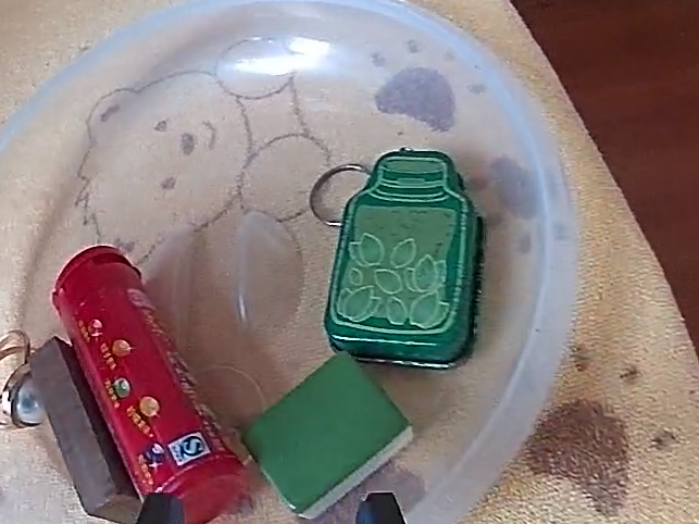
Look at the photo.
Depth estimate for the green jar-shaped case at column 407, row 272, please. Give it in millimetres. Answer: In this image, the depth of the green jar-shaped case at column 407, row 272 is roughly 185 mm.
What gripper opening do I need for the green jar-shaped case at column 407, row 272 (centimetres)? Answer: The green jar-shaped case at column 407, row 272 has a width of 4.2 cm.
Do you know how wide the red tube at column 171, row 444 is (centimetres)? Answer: Width-wise, the red tube at column 171, row 444 comes in at 2.7 cm.
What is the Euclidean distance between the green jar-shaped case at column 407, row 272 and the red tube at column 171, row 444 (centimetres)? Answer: Measured in 3D, the distance from the green jar-shaped case at column 407, row 272 to the red tube at column 171, row 444 is 8.0 cm.
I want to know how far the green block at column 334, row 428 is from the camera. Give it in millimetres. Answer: From the lens, the green block at column 334, row 428 is about 177 mm away.
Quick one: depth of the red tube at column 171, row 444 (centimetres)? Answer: Seen from the camera, the red tube at column 171, row 444 lies at a depth of 17.3 cm.
